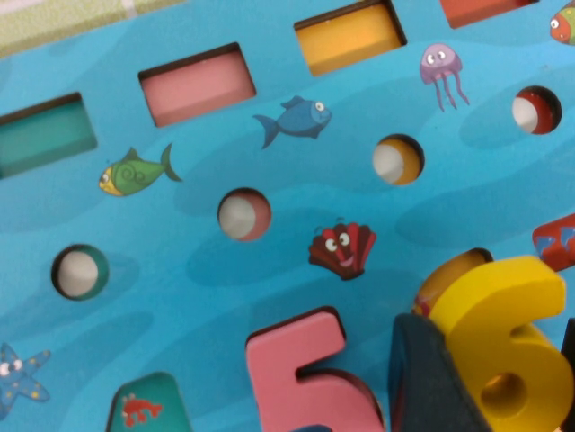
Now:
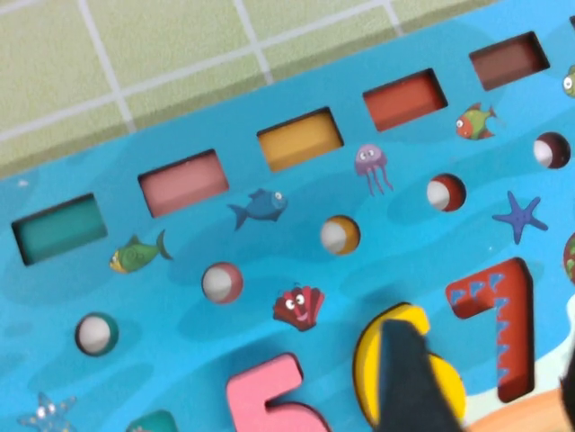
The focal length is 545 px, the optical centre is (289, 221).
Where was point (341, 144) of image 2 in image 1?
[403, 43]
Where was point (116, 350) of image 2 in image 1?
[104, 294]
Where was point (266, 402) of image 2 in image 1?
[297, 369]
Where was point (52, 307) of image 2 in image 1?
[23, 235]
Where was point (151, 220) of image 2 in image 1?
[154, 131]
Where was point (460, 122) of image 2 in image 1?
[555, 22]
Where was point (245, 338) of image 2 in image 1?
[272, 286]
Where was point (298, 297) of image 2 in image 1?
[342, 236]
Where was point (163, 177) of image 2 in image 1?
[172, 78]
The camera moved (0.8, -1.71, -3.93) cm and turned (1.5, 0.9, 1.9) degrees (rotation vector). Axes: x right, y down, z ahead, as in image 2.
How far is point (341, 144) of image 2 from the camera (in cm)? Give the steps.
Same point in image 1: (403, 43)
Lens distortion: small
With the camera's turn undone = (403, 43) rotated by (-1.5, -0.9, -1.9) degrees = (388, 56)
Shift in y = 56 - 144 = -88 px
Pixels from centre = 56 - 221 = -165 px
Depth = (focal length * move down - pixels from centre * move ahead) / shift = (545 * (-1.71) - (-165) * (-3.93)) / (-88) = (-931.95 - 648.45) / (-88) = -1580.4 / (-88) = 18.0 cm
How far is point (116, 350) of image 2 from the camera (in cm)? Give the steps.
Same point in image 1: (104, 294)
Lens distortion: small
With the camera's turn undone = (104, 294) rotated by (-1.5, -0.9, -1.9) degrees = (96, 315)
Shift in y = 315 - 350 = -35 px
Pixels from centre = 315 - 221 = 94 px
Depth = (focal length * move down - pixels from centre * move ahead) / shift = (545 * (-1.71) - 94 * (-3.93)) / (-35) = (-931.95 - (-369.42)) / (-35) = -562.53 / (-35) = 16.1 cm
